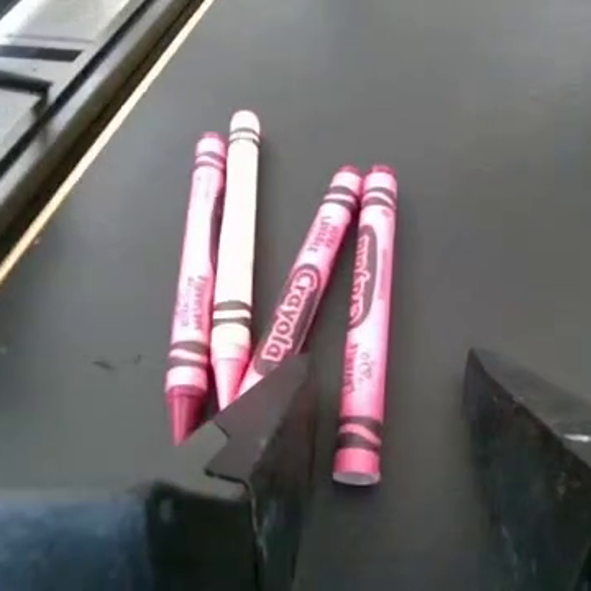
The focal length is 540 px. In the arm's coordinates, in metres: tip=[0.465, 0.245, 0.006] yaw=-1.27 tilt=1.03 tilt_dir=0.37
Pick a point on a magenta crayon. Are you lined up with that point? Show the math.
Magenta crayon: pixel (357, 458)
Spot straight below the gripper: (396, 386)
Error right in the picture ≈ -0.008 m
Error up in the picture ≈ -0.015 m
Picture right, in the arm's axes = (cos(yaw), sin(yaw)) = (cos(-1.27), sin(-1.27)) = (0.296, -0.955)
Picture up, in the arm's axes = (-sin(yaw), cos(yaw)) = (0.955, 0.296)
Move = error right * picture right + error up * picture up = -0.008 * (0.296, -0.955) + (-0.015) * (0.955, 0.296) = (-0.017, 0.003) m
Target = tip + move = (0.465, 0.245) + (-0.017, 0.003) = (0.448, 0.248) m
Distance to move = sqrt((-0.017)^2 + 0.003^2) = 0.017 m
Lined up (within 0.02 m)? 0.017 < 0.02, so yes
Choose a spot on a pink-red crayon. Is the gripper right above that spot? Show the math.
Pink-red crayon: pixel (189, 339)
Spot straight below the gripper: (396, 386)
Error right in the picture ≈ -0.044 m
Error up in the picture ≈ 0.011 m
Picture right, in the arm's axes = (cos(yaw), sin(yaw)) = (cos(-1.27), sin(-1.27)) = (0.296, -0.955)
Picture up, in the arm's axes = (-sin(yaw), cos(yaw)) = (0.955, 0.296)
Move = error right * picture right + error up * picture up = -0.044 * (0.296, -0.955) + 0.011 * (0.955, 0.296) = (-0.003, 0.045) m
Target = tip + move = (0.465, 0.245) + (-0.003, 0.045) = (0.462, 0.290) m
Distance to move = sqrt((-0.003)^2 + 0.045^2) = 0.045 m
Lined up (within 0.02 m)? 0.045 >= 0.02, so no
